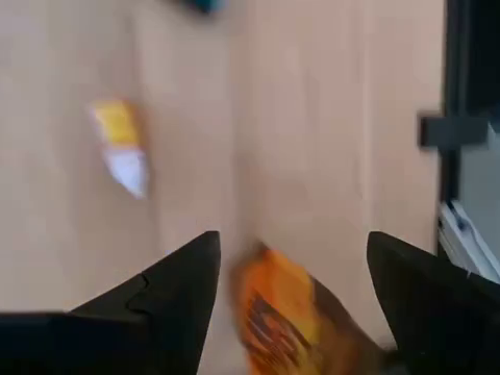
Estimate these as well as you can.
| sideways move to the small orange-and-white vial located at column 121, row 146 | 8 cm left |
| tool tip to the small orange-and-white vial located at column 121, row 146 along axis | 7 cm |
